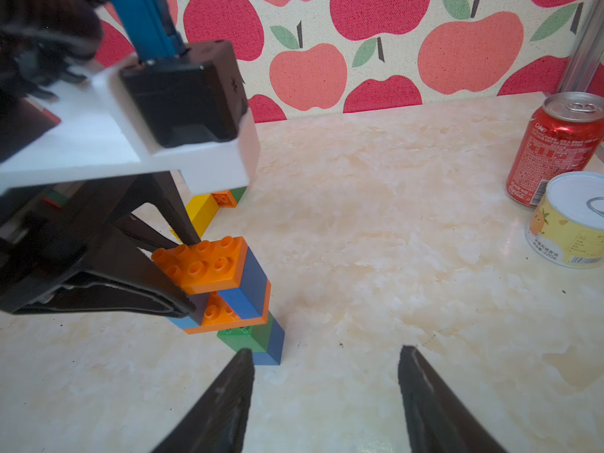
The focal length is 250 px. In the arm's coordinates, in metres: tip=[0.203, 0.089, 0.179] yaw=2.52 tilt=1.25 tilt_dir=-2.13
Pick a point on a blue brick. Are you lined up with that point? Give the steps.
Blue brick: at (245, 298)
Spot straight below the gripper: (363, 434)
Offset right in the image ≈ -0.060 m
Offset up in the image ≈ 0.051 m
Image right, in the arm's axes = (cos(yaw), sin(yaw)) = (cos(2.52), sin(2.52)) = (-0.813, 0.582)
Image up, in the arm's axes = (-sin(yaw), cos(yaw)) = (-0.582, -0.813)
Move = offset right × image right + offset up × image up = -0.060 × (-0.813, 0.582) + 0.051 × (-0.582, -0.813) = (0.019, -0.076) m
Target = tip + move = (0.203, 0.089) + (0.019, -0.076) = (0.222, 0.013) m
Length of the move = √(0.019² + (-0.076)²) = 0.078 m
Lined up (within 0.02 m)? 0.078 ≥ 0.02, so no
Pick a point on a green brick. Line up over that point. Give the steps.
Green brick: at (250, 337)
Spot straight below the gripper: (363, 434)
Offset right in the image ≈ -0.085 m
Offset up in the image ≈ 0.055 m
Image right, in the arm's axes = (cos(yaw), sin(yaw)) = (cos(2.52), sin(2.52)) = (-0.813, 0.582)
Image up, in the arm's axes = (-sin(yaw), cos(yaw)) = (-0.582, -0.813)
Move = offset right × image right + offset up × image up = -0.085 × (-0.813, 0.582) + 0.055 × (-0.582, -0.813) = (0.037, -0.094) m
Target = tip + move = (0.203, 0.089) + (0.037, -0.094) = (0.240, -0.005) m
Length of the move = √(0.037² + (-0.094)²) = 0.101 m
Lined up already (within 0.02 m)? 0.101 ≥ 0.02, so no
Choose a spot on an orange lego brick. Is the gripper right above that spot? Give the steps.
Orange lego brick: at (205, 268)
Spot straight below the gripper: (363, 434)
Offset right in the image ≈ -0.077 m
Offset up in the image ≈ 0.058 m
Image right, in the arm's axes = (cos(yaw), sin(yaw)) = (cos(2.52), sin(2.52)) = (-0.813, 0.582)
Image up, in the arm's axes = (-sin(yaw), cos(yaw)) = (-0.582, -0.813)
Move = offset right × image right + offset up × image up = -0.077 × (-0.813, 0.582) + 0.058 × (-0.582, -0.813) = (0.029, -0.092) m
Target = tip + move = (0.203, 0.089) + (0.029, -0.092) = (0.232, -0.003) m
Length of the move = √(0.029² + (-0.092)²) = 0.096 m
Lined up (within 0.02 m)? 0.096 ≥ 0.02, so no
